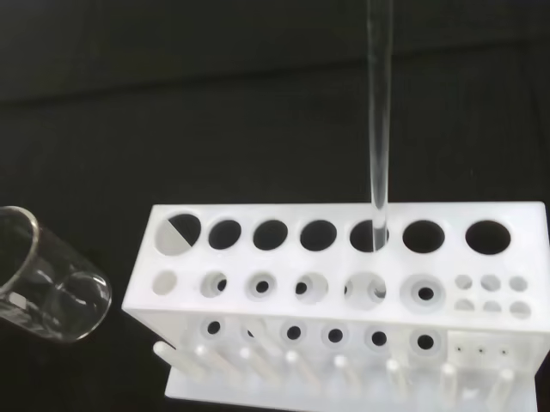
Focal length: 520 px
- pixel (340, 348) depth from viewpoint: 34.1 cm
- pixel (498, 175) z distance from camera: 38.6 cm
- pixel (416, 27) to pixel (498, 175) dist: 17.8 cm
